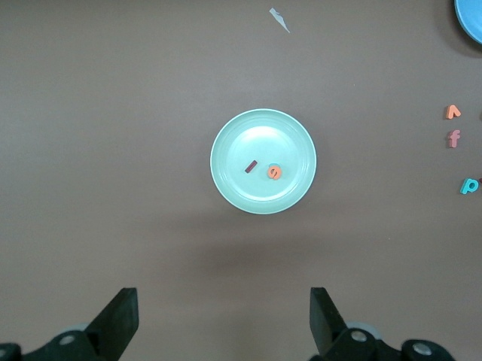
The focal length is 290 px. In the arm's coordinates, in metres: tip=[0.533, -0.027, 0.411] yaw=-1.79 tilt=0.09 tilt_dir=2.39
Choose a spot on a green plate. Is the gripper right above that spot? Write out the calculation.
Green plate: at (242, 188)
Going straight down, the gripper lands at: (247, 181)
Offset right in the picture ≈ -0.011 m
Offset up in the picture ≈ -0.013 m
Picture right, in the arm's axes = (cos(yaw), sin(yaw)) = (cos(-1.79), sin(-1.79)) = (-0.217, -0.976)
Picture up, in the arm's axes = (-sin(yaw), cos(yaw)) = (0.976, -0.217)
Move = offset right × picture right + offset up × picture up = -0.011 × (-0.217, -0.976) + (-0.013) × (0.976, -0.217) = (-0.010, 0.014) m
New position = tip + move = (0.533, -0.027) + (-0.010, 0.014) = (0.523, -0.013) m
Distance to move = √((-0.010)² + 0.014²) = 0.017 m
Lined up (within 0.02 m)? 0.017 < 0.02, so yes
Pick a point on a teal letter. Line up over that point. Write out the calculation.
Teal letter: at (273, 164)
Going straight down, the gripper lands at: (247, 181)
Offset right in the picture ≈ 0.049 m
Offset up in the picture ≈ 0.033 m
Picture right, in the arm's axes = (cos(yaw), sin(yaw)) = (cos(-1.79), sin(-1.79)) = (-0.217, -0.976)
Picture up, in the arm's axes = (-sin(yaw), cos(yaw)) = (0.976, -0.217)
Move = offset right × picture right + offset up × picture up = 0.049 × (-0.217, -0.976) + 0.033 × (0.976, -0.217) = (0.022, -0.055) m
New position = tip + move = (0.533, -0.027) + (0.022, -0.055) = (0.555, -0.082) m
Distance to move = √(0.022² + (-0.055)²) = 0.059 m
Lined up to begin with (within 0.02 m)? 0.059 ≥ 0.02, so no
